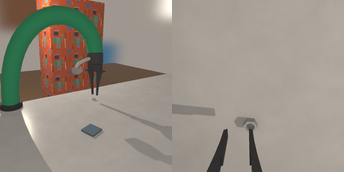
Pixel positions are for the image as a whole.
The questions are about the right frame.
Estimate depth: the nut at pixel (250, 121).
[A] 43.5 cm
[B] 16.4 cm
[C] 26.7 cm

[B]

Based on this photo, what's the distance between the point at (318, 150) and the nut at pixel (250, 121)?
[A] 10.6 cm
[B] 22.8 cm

[A]

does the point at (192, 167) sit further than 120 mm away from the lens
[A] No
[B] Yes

[B]

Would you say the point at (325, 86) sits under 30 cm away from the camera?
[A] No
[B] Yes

[B]

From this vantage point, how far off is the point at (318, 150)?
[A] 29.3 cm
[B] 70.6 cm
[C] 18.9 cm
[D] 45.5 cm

[C]

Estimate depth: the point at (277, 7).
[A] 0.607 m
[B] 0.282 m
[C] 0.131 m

[C]

